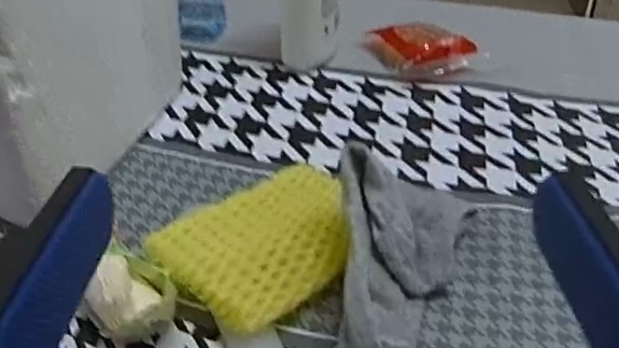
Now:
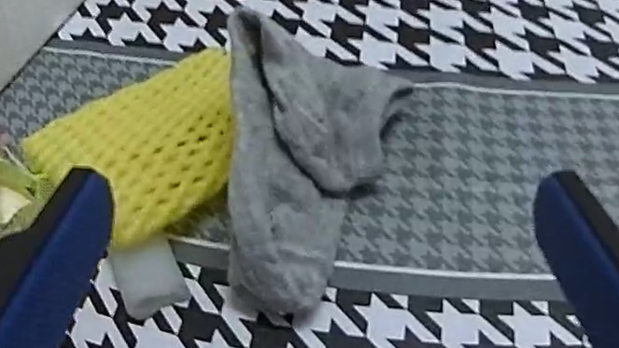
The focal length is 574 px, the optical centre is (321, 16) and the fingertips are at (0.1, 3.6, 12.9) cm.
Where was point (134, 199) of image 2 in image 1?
[256, 295]
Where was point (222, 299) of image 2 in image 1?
out of view
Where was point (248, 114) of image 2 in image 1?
[359, 232]
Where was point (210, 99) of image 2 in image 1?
[309, 211]
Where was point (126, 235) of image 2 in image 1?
[249, 324]
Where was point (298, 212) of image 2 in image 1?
[389, 311]
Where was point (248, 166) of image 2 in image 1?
[362, 275]
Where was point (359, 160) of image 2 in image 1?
[437, 269]
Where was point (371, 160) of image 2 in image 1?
[445, 269]
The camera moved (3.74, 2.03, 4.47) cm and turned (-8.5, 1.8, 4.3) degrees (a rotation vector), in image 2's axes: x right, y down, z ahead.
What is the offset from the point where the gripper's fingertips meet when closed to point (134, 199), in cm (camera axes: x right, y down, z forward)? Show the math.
Match in image 1: (256, 295)
Lens distortion: too large to triangulate
Depth ≈ 18.1 cm
Right of the camera ≈ -6.4 cm
Down from the camera ≈ 6.2 cm
Offset = (right, down, depth) − fingertips = (-6.4, 6.2, 18.1) − (0.1, 3.6, 12.9) = (-6.5, 2.6, 5.2) cm
Would the fingertips close on that exact spot? no
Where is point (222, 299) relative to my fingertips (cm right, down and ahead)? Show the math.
Match in image 1: out of view, so can't triangulate
Depth ≈ 17.6 cm
Right of the camera ≈ -3.4 cm
Down from the camera ≈ 9.6 cm
Offset = (right, down, depth) − fingertips = (-3.4, 9.6, 17.6) − (0.1, 3.6, 12.9) = (-3.5, 6.0, 4.7) cm
Would the fingertips close on that exact spot? no
